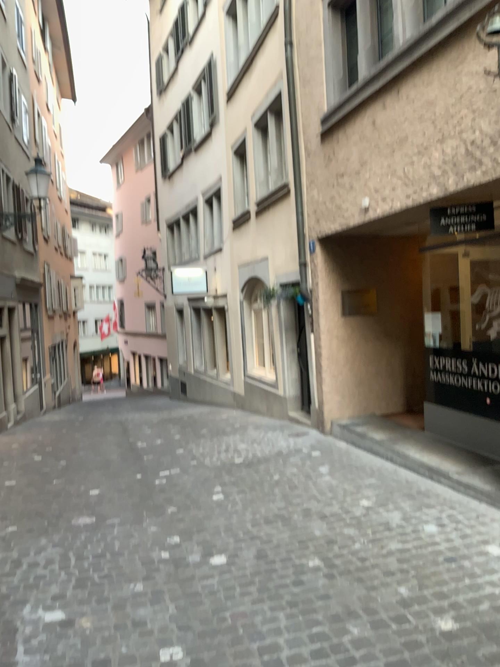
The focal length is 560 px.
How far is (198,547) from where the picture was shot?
12.7 feet

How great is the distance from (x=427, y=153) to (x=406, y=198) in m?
0.43

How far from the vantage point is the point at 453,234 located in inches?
192

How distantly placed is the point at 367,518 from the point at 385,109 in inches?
137

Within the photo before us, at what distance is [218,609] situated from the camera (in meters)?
3.02

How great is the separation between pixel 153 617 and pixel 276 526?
1.37m

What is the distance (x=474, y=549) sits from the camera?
3.48m

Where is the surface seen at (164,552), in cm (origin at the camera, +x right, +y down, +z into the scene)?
(-59, 150, 381)

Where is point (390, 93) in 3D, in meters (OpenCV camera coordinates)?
(1.23, -2.09, 4.93)

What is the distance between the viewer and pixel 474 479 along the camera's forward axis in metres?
4.72

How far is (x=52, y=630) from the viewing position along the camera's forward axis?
2850mm

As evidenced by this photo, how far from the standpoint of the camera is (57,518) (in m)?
4.54

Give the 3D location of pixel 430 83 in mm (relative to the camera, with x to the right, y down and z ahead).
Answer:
(1434, -1990, 4496)

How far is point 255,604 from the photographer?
3043mm

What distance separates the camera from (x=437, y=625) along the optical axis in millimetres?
2693
